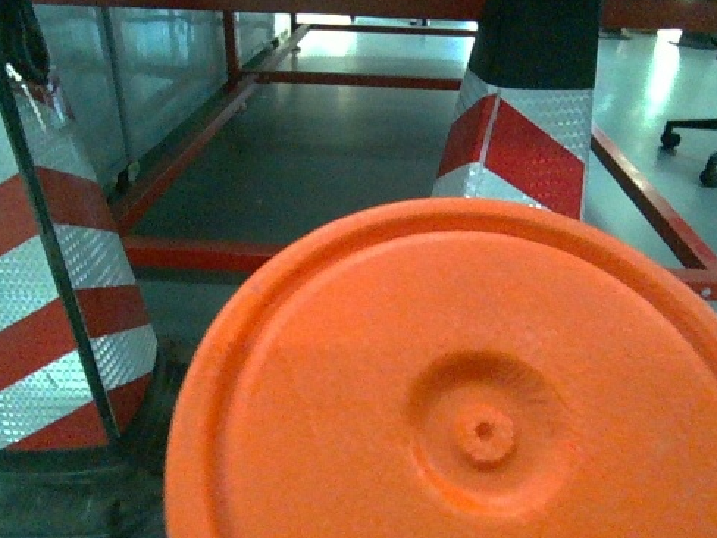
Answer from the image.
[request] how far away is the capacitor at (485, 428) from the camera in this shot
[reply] About 7.1 cm.
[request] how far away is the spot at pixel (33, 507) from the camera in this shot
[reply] About 66.9 cm.
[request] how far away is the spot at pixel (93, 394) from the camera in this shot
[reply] About 66.6 cm.
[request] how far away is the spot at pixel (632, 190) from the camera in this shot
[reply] About 138.9 cm.
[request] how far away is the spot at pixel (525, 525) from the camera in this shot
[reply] About 6.8 cm.
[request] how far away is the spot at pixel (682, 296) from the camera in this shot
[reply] About 6.8 cm.
